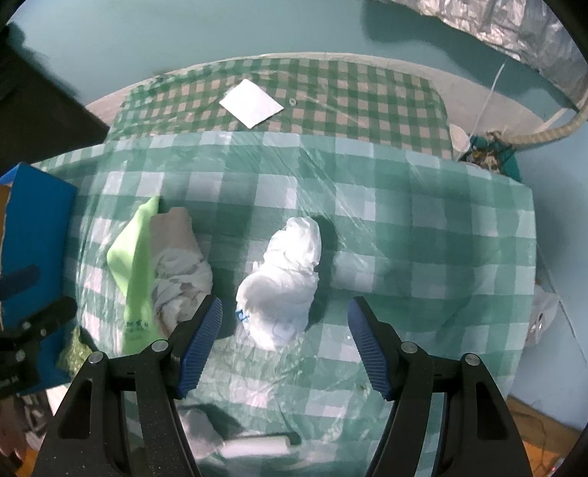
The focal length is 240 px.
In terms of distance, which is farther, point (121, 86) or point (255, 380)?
point (121, 86)

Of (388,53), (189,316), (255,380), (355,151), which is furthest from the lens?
(388,53)

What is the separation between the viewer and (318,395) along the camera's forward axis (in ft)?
0.537

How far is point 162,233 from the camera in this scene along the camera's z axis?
0.161 m

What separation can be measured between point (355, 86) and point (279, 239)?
0.644m

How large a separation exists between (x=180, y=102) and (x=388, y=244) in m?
0.801

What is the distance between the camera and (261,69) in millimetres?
576

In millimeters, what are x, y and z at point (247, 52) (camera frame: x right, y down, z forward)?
(-139, -588, 557)

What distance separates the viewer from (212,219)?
0.646ft

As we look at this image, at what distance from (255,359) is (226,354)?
2.6cm

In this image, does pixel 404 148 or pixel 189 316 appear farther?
pixel 404 148

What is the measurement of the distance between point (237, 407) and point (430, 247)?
0.721 feet

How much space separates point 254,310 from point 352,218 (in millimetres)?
105

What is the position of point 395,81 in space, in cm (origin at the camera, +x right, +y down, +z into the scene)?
(31.3, -47.4, 54.9)

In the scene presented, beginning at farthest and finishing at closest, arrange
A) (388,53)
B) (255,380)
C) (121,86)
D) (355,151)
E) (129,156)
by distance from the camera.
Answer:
(121,86), (388,53), (129,156), (355,151), (255,380)

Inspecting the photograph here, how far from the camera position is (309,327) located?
17.5 cm

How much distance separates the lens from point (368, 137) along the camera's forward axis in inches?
21.84

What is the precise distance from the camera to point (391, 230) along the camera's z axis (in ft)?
0.598

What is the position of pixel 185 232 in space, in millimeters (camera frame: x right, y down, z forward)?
(-80, -5, 161)

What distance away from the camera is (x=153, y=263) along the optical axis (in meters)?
0.157

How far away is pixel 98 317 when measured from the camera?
18.9cm

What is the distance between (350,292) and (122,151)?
302 millimetres
